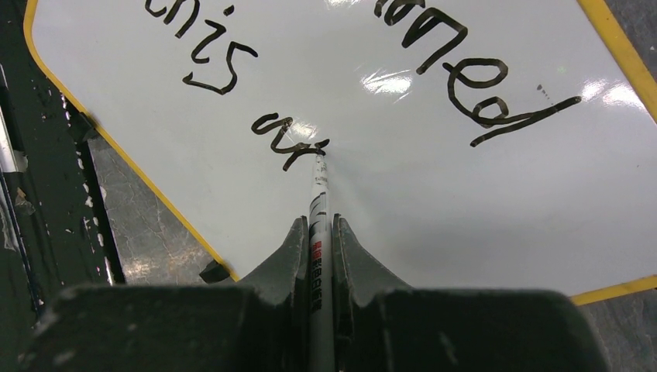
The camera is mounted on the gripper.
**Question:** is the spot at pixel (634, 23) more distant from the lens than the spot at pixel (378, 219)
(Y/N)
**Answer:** Y.

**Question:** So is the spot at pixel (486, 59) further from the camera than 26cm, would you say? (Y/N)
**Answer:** N.

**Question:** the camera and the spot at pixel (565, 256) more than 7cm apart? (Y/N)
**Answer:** Y.

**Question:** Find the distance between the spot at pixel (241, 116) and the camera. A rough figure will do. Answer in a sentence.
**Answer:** The camera sees the spot at pixel (241, 116) at a depth of 20cm.

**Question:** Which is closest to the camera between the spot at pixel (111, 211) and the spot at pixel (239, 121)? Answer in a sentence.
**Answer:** When the spot at pixel (111, 211) and the spot at pixel (239, 121) are compared by distance to the camera, the closer is the spot at pixel (239, 121).

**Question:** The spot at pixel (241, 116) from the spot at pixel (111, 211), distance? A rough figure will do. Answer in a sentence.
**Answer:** Going straight from the spot at pixel (241, 116) to the spot at pixel (111, 211) covers 17cm.

